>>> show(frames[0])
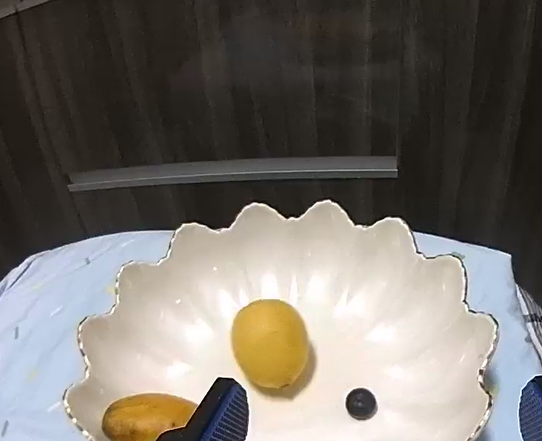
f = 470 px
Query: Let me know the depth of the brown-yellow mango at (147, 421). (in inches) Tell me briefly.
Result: Depth: 11 in.
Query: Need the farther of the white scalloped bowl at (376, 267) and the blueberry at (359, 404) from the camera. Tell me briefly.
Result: I'd go with the white scalloped bowl.
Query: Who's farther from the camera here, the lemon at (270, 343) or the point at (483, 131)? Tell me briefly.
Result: The point at (483, 131) is more distant.
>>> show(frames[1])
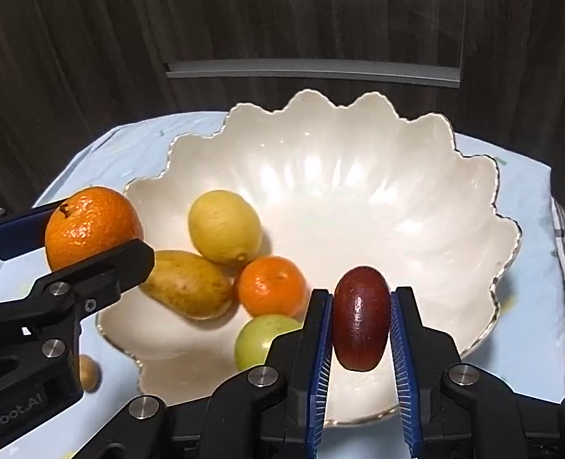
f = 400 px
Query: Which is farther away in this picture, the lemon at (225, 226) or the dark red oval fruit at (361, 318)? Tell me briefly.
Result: I'd go with the lemon.
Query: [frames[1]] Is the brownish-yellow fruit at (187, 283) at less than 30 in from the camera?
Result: Yes.
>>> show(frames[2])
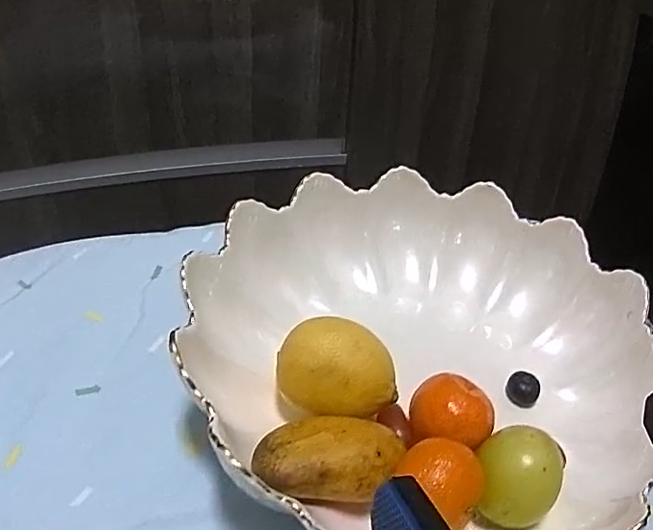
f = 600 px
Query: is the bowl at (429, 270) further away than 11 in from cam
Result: Yes.
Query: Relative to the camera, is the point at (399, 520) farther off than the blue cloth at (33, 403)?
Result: No.
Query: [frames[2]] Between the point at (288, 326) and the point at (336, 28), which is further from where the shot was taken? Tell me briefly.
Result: Looks like the point at (336, 28).
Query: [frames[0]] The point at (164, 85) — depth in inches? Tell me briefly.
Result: Somewhere near 26 in.
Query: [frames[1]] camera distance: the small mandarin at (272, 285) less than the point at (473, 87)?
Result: Yes.
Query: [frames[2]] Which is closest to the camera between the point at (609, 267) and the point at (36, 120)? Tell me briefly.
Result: That would be the point at (36, 120).
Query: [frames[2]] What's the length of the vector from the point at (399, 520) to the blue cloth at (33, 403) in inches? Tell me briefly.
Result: Approximately 11 in.
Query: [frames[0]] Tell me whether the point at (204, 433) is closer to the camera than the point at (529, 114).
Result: Yes.
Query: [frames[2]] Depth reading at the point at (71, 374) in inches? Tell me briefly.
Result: I'd say 13 in.
